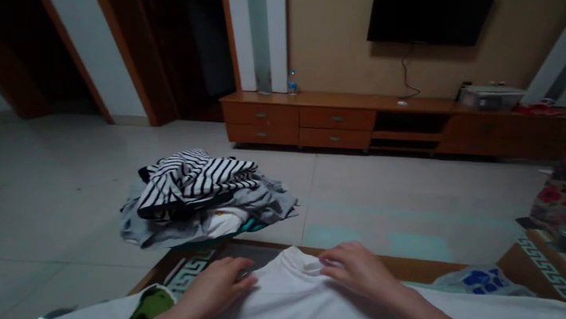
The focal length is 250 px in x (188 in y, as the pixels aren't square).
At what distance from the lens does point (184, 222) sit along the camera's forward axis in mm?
481

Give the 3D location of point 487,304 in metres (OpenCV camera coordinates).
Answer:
(0.321, 0.302, 0.327)

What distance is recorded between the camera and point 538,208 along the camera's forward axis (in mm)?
945

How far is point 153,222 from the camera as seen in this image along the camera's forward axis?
1.603 ft

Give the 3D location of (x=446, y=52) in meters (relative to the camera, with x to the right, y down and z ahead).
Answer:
(1.152, -0.992, 1.653)

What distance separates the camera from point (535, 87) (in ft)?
5.34

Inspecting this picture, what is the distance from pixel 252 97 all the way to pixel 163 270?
1.83m

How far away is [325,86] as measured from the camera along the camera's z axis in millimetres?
1966

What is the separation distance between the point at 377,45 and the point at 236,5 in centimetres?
96.5

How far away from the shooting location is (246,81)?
2.04 metres

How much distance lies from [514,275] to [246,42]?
6.993 feet

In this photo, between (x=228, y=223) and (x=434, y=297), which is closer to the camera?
(x=434, y=297)

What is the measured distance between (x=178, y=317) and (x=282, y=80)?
77.90 inches

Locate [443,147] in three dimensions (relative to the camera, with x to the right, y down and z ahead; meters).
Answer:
(1.207, -0.119, 1.721)

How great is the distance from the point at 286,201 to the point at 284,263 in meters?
0.21

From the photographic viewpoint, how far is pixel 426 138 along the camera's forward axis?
5.473ft

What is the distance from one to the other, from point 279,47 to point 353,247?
6.252ft

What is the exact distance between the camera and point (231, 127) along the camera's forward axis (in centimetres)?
196.8

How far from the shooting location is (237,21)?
176.1 centimetres
